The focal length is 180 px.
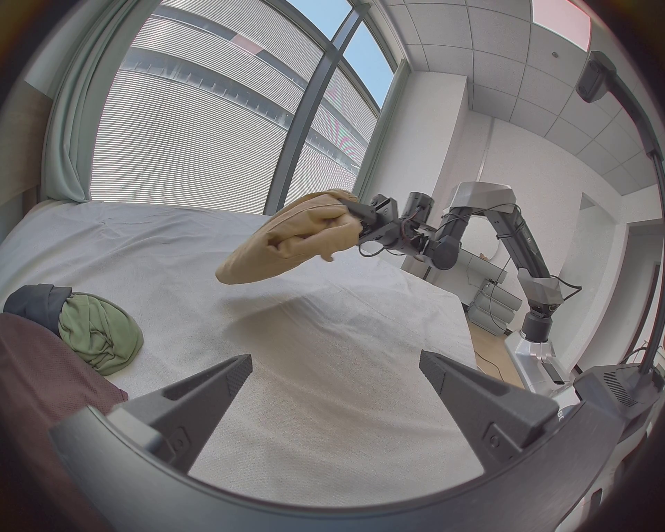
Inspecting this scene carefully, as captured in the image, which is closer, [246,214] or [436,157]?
[246,214]

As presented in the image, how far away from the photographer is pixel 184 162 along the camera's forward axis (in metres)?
0.769

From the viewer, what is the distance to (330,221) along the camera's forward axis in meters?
0.234

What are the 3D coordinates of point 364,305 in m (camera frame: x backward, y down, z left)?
(-0.503, 0.113, -0.093)

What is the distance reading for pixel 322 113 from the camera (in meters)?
1.288

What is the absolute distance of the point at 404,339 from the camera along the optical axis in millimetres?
405

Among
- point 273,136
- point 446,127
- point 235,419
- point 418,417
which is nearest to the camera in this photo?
point 235,419

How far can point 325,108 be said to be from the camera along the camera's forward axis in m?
1.289

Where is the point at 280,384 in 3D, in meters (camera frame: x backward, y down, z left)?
(-0.210, 0.160, 0.070)

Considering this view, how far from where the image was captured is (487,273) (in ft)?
6.371

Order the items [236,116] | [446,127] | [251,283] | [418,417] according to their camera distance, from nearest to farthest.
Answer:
[418,417] → [251,283] → [236,116] → [446,127]

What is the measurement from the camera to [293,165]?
4.324 ft

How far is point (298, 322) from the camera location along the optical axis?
34.3cm

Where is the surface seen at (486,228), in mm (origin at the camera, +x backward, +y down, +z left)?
(-1976, -518, -2127)

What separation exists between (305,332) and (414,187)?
2.073 meters

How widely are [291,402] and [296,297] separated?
0.252 metres

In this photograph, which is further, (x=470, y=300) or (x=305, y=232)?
(x=470, y=300)

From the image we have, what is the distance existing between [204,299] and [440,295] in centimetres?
103.4

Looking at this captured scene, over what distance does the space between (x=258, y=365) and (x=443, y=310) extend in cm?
74.8

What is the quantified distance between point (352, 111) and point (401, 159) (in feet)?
2.539

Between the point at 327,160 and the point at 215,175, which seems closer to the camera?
the point at 215,175

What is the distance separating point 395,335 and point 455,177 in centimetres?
276.1

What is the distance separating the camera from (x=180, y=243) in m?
0.433
